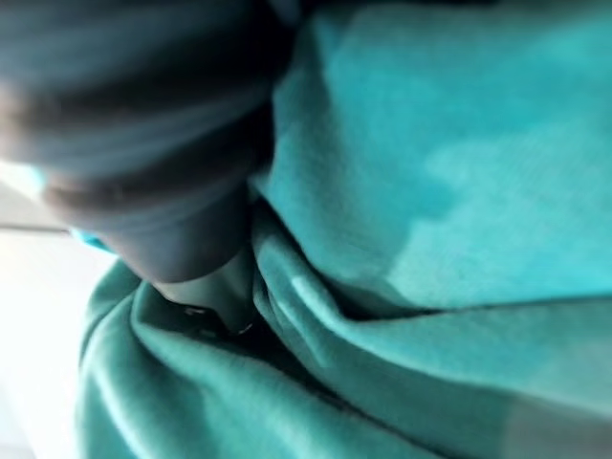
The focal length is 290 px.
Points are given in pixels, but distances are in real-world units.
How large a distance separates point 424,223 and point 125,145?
5.4 cm

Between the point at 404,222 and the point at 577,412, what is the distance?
0.123 feet

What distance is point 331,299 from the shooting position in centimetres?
6.0

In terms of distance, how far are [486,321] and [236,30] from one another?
0.065 metres

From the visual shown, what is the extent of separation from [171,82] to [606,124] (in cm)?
6.2

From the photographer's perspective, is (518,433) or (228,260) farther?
(228,260)

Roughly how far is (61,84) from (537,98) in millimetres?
68

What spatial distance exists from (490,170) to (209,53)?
0.049m

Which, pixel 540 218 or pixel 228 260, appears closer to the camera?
pixel 540 218

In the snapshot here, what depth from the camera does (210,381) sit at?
0.063 m

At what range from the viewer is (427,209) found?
49 millimetres

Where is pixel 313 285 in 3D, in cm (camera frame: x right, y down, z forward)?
(0.3, 1.0, 6.1)

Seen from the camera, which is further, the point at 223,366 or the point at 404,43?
the point at 223,366

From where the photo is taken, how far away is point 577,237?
0.038 metres

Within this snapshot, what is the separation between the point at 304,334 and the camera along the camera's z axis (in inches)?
2.48

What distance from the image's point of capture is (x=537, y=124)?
3.8 centimetres

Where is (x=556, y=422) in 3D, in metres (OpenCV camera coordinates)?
(0.040, 0.028, 0.043)

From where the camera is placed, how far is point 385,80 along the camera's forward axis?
4.5 cm

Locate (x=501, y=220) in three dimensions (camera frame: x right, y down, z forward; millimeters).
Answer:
(30, -3, 43)

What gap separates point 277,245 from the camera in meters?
0.065

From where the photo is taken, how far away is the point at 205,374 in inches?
2.50
